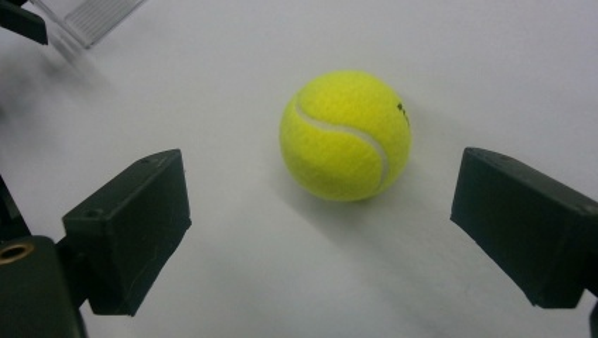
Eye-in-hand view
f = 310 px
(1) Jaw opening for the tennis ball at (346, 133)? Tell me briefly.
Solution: I'd say 5.8 cm.
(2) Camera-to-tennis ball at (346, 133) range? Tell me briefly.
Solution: About 12.6 cm.
